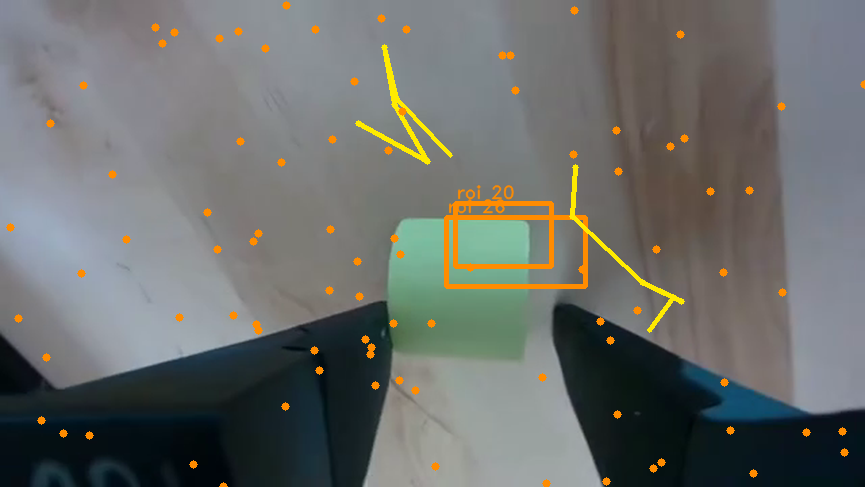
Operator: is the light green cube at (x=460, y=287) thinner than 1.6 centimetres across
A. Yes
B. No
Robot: B
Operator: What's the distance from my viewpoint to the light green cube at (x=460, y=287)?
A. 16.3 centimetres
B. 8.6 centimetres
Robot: B
